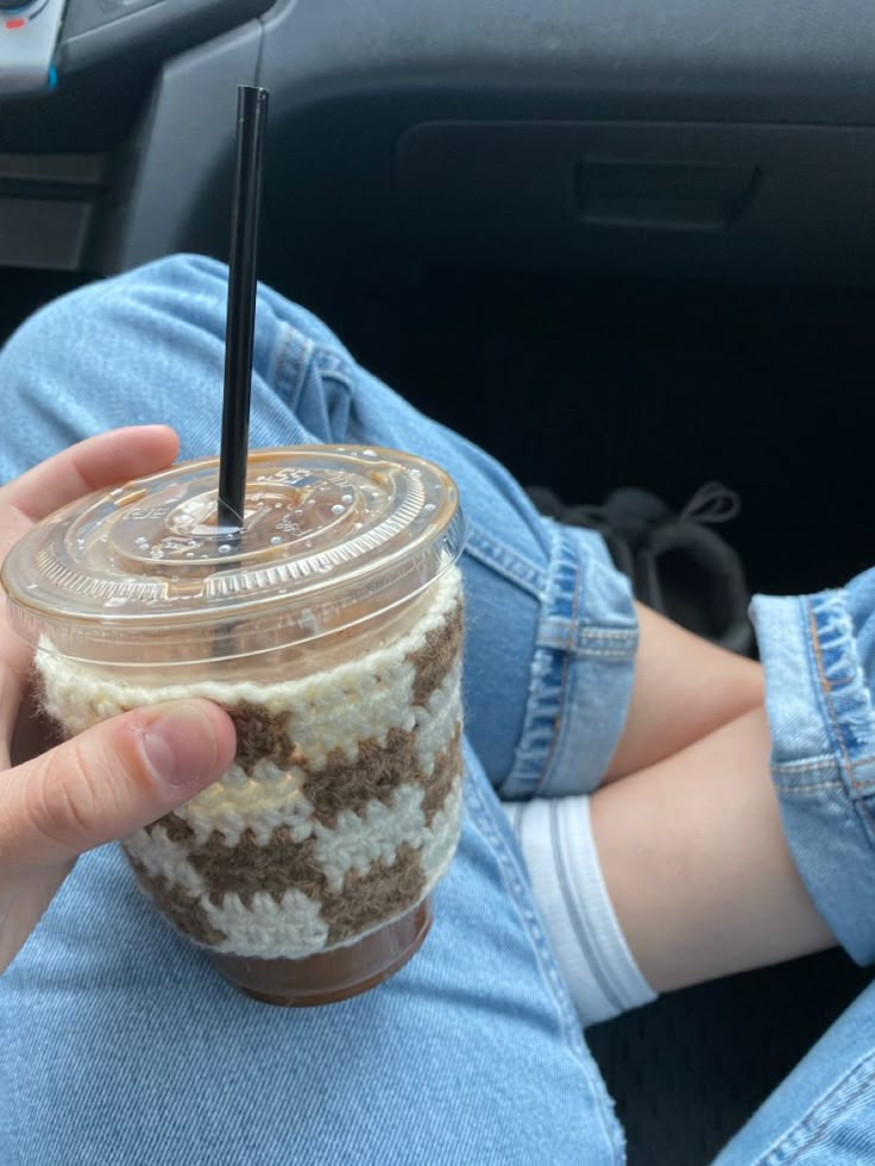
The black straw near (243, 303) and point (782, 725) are 0.24 m apart.
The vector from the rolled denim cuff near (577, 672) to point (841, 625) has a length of 0.09 m.
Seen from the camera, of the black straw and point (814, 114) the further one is point (814, 114).
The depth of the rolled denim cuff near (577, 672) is 0.53 m.
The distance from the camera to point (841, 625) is 0.49 m.
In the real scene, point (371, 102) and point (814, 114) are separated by 0.20 m, point to point.
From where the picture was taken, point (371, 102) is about 0.67 m away.
